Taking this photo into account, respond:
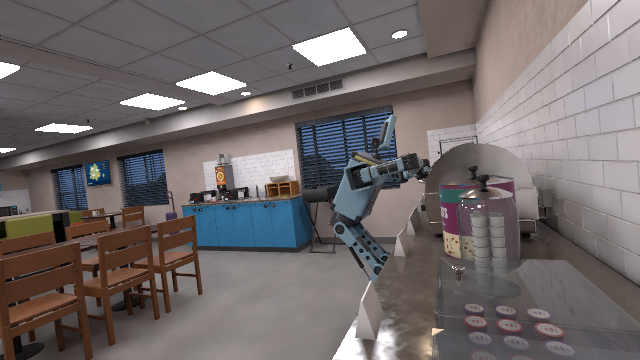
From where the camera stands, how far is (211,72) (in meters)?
3.10

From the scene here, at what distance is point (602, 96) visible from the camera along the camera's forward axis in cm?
73.6

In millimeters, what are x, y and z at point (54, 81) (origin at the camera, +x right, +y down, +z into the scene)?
(-2894, -1074, 3078)

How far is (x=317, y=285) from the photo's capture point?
9.597ft

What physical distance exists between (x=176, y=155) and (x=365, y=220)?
4.10 meters

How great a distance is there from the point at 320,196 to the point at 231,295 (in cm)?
168.6

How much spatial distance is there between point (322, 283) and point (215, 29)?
254.3 cm

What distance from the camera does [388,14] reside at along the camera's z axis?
90.73 inches

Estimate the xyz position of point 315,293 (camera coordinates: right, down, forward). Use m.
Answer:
(-0.044, 1.101, 2.739)

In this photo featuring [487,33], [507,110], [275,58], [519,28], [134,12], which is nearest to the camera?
[519,28]

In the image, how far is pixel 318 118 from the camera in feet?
14.65

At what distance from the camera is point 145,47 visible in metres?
2.42

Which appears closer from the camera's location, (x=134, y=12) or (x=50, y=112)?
(x=134, y=12)

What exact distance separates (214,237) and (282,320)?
112.30 inches

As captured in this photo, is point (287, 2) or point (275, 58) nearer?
point (287, 2)

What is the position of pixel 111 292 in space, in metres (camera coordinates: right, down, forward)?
(-1.643, 0.887, 2.225)

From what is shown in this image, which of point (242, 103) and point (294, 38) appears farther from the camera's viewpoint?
point (242, 103)

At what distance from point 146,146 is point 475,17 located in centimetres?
636.7

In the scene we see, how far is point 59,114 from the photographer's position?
4.30 meters

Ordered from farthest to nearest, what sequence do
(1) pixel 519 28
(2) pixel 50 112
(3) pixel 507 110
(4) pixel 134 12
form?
(2) pixel 50 112 > (4) pixel 134 12 > (3) pixel 507 110 > (1) pixel 519 28

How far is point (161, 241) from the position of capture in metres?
2.63

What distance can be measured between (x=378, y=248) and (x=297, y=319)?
2.880 feet

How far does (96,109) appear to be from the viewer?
424.0cm
